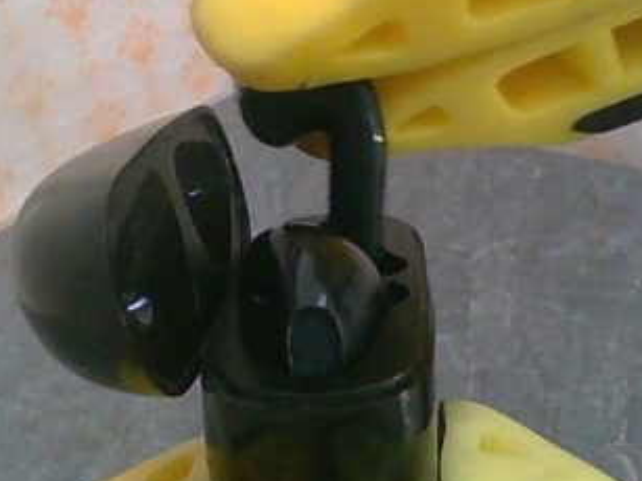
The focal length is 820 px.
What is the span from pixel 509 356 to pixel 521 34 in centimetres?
46.3

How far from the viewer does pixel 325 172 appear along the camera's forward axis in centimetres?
75.6

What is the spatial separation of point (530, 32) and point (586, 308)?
0.503m

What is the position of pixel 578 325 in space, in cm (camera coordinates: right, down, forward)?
(16.7, 5.4, 54.1)

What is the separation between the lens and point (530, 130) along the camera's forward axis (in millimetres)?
98

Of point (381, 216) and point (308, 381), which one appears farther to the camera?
point (381, 216)

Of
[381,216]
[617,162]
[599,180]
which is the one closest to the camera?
[381,216]

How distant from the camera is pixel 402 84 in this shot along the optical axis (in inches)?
3.38

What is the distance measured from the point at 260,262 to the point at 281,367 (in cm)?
1.0

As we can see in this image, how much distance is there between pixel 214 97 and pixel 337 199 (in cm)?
88.0

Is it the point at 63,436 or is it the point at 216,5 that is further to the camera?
the point at 63,436

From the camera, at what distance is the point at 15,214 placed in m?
0.757

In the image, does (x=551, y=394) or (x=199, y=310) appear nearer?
(x=199, y=310)

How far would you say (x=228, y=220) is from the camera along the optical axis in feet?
0.279

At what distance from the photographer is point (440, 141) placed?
0.095m

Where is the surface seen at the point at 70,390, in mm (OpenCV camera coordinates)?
(-163, 96, 545)

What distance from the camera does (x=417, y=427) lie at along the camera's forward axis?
0.225 feet

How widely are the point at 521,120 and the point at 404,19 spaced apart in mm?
27

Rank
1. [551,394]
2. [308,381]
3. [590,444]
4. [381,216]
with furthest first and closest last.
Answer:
1. [551,394]
2. [590,444]
3. [381,216]
4. [308,381]

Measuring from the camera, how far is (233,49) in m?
0.077

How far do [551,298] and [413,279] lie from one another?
19.93 inches

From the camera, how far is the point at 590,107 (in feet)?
0.318

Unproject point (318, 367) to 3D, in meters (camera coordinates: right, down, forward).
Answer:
(0.000, 0.010, 0.067)
